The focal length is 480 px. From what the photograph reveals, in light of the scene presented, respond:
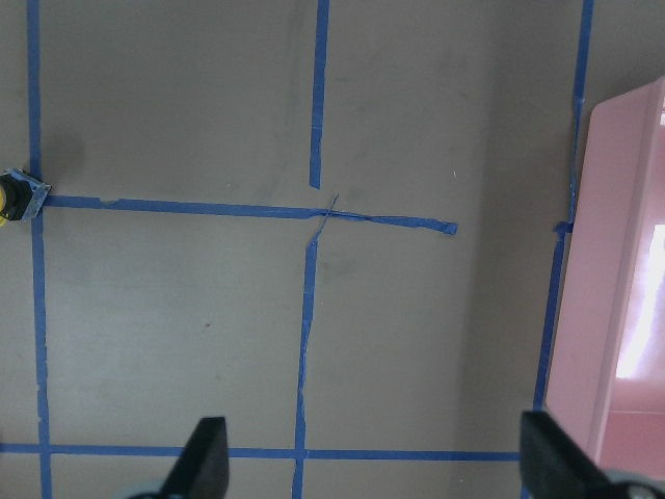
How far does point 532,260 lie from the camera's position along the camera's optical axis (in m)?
0.459

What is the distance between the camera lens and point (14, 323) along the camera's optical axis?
436mm

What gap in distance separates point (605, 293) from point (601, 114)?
15.8 centimetres

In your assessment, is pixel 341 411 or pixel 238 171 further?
pixel 341 411

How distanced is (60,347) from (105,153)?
183mm

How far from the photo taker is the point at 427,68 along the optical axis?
423 mm

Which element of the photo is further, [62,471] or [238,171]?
[62,471]

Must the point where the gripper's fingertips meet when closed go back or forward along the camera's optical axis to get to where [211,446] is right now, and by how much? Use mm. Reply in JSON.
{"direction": "back", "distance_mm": 33}

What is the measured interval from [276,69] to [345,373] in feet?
0.936

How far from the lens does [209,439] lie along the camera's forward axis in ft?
0.427

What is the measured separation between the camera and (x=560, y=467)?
0.390ft

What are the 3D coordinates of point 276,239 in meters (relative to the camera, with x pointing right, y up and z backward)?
(-0.052, 0.011, -0.439)

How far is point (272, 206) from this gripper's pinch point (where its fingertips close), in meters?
0.298

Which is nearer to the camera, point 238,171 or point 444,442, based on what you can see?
point 238,171

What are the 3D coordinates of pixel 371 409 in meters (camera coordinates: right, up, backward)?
(0.037, -0.154, -0.472)

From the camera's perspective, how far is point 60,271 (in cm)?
43.1

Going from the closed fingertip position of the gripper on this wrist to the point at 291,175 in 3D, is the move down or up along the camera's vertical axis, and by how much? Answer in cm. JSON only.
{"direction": "up", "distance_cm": 12.6}

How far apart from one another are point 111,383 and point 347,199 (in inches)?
10.98

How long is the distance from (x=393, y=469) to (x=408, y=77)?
377 mm

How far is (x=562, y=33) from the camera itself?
42.6 centimetres

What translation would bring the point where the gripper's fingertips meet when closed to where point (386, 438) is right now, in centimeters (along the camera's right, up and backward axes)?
(4.0, -12.8, -31.8)

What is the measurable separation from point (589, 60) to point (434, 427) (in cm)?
37.3

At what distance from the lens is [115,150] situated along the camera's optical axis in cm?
41.7

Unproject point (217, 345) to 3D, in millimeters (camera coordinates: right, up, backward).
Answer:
(-108, -88, -452)

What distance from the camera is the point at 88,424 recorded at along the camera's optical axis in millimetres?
456
